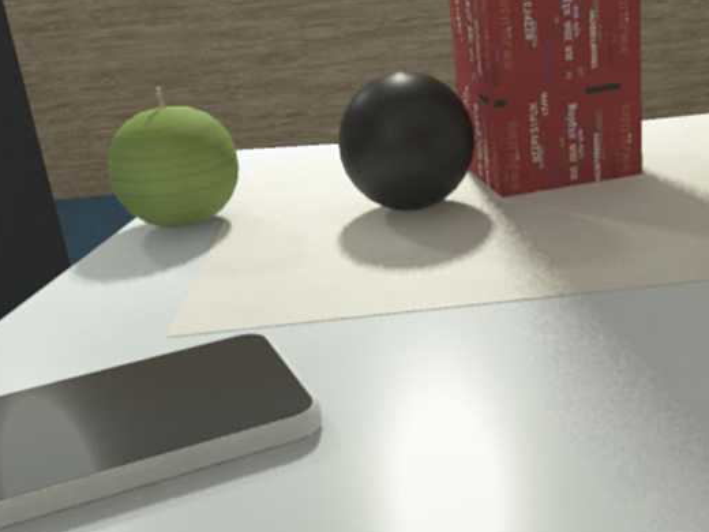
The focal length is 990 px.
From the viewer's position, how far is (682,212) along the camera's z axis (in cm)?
44.1

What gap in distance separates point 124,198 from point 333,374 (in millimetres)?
206

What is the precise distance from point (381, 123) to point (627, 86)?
12.9 cm

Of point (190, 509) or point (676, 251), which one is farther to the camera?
point (676, 251)

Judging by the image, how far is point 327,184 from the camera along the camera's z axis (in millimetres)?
559

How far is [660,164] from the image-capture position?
0.518 m

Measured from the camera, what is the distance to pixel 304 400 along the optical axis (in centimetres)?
29.8

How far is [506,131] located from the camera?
1.588 feet

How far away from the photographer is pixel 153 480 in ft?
0.913

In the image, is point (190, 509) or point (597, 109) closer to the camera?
point (190, 509)

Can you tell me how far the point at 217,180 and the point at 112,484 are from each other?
240 mm

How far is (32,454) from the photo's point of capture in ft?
0.947

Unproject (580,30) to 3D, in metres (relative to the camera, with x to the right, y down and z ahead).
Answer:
(0.108, -0.113, 0.474)

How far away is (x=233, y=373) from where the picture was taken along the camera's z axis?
1.059 ft

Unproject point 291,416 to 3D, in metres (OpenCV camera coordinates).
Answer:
(-0.018, 0.044, 0.289)

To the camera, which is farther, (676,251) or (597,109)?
(597,109)

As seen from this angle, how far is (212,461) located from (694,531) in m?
0.133
